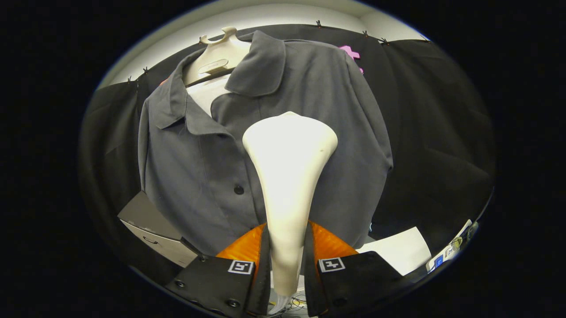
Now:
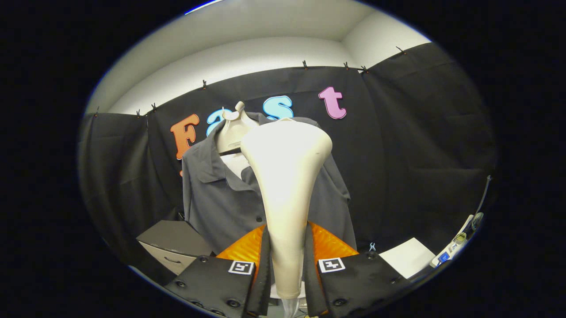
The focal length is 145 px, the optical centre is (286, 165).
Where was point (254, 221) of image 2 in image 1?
[231, 192]
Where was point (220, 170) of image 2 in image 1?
[180, 106]
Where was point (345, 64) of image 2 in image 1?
[364, 32]
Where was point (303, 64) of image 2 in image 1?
[317, 23]
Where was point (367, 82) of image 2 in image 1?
[387, 52]
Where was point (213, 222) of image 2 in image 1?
[175, 191]
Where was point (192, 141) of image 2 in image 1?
hidden
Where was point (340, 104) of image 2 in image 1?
[357, 64]
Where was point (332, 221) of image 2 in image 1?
[358, 200]
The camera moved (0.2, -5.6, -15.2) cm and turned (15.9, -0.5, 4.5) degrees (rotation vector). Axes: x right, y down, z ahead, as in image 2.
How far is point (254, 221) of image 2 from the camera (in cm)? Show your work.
Match in image 1: (231, 192)
Lens distortion: too large to triangulate
Estimated depth ≈ 33.5 cm
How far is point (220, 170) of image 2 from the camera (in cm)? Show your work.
Match in image 1: (180, 106)
Lens distortion: too large to triangulate
Estimated depth ≈ 32.0 cm
